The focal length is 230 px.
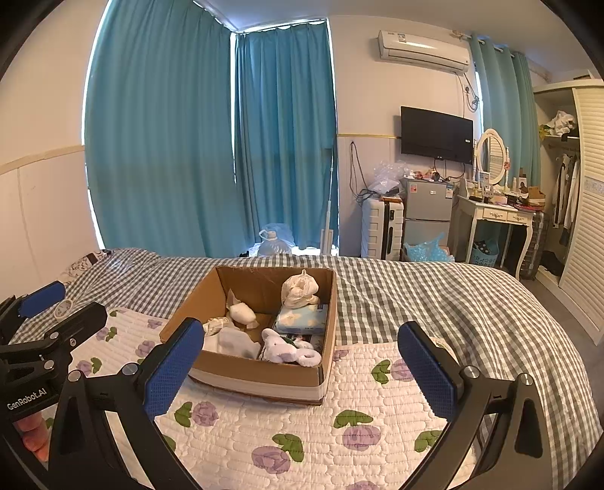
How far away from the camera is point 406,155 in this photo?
69.07 inches

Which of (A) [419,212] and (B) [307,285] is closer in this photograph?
(B) [307,285]

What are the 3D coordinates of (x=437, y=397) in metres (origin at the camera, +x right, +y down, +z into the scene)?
(0.051, 0.054, 0.063)

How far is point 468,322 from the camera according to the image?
1.080ft

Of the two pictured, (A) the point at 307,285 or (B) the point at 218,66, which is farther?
(B) the point at 218,66

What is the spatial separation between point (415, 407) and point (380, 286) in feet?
0.95

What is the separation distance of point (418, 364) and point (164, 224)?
4.656 feet

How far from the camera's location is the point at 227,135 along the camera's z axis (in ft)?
5.90

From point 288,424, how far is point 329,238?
1.88 m

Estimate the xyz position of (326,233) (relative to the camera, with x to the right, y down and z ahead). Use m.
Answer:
(0.219, -0.171, 2.067)

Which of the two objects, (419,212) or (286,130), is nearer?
(419,212)

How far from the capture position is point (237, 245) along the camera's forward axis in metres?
2.10

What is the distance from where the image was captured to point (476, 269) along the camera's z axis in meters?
0.52

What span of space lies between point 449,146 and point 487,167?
457 millimetres

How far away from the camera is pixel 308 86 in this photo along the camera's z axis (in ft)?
5.71

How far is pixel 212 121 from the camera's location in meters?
1.52

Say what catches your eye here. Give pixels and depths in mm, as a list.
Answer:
- dressing table (495,219): 1380 mm
- cardboard box (261,371): 232 mm
- bed stand teal curtains (211,143): 1565 mm
- cream plush (242,313): 405 mm
- checked bedsheet (434,294): 456 mm
- tied cream bag (300,290): 339 mm

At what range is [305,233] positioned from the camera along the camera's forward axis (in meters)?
2.26
